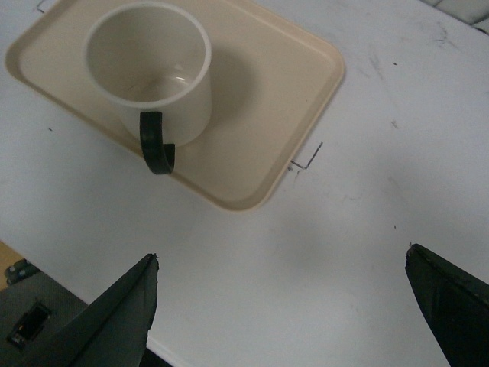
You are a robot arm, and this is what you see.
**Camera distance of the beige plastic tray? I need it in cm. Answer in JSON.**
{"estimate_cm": 34.5}

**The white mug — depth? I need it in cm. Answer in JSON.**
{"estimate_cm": 29.5}

